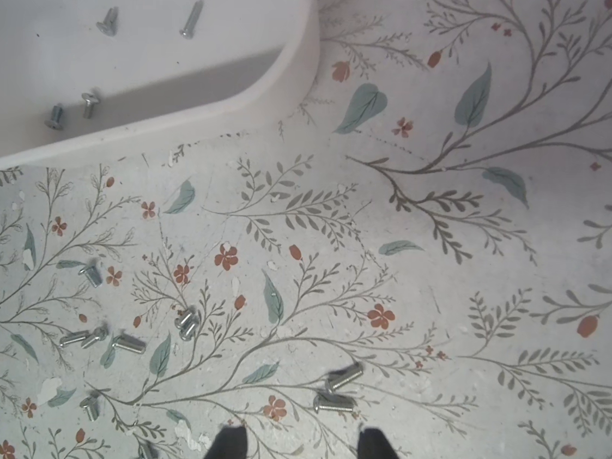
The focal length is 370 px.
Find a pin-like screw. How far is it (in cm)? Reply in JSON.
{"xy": [327, 402], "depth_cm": 22.3}
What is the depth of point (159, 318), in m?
0.262
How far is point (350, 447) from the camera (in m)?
0.223
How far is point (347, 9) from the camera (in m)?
0.219
